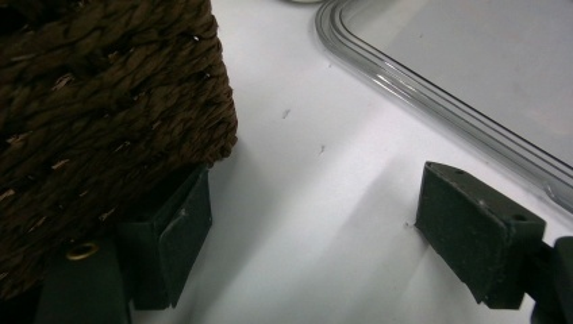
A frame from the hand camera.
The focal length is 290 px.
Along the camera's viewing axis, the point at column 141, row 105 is 6.9 centimeters out.
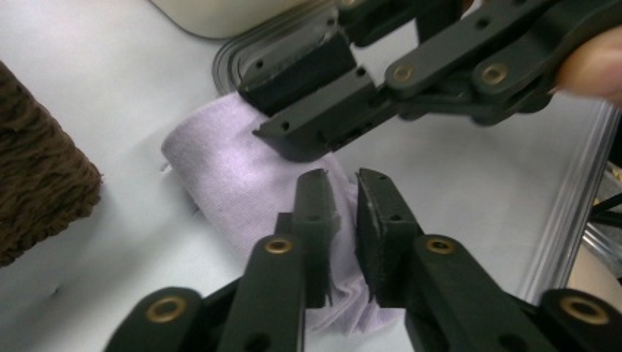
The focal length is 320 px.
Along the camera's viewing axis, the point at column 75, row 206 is 10.1 centimeters out.
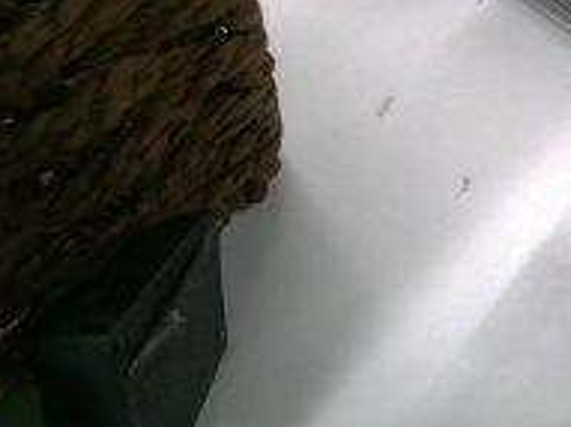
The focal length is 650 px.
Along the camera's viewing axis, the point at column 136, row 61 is 7.7 centimeters out.
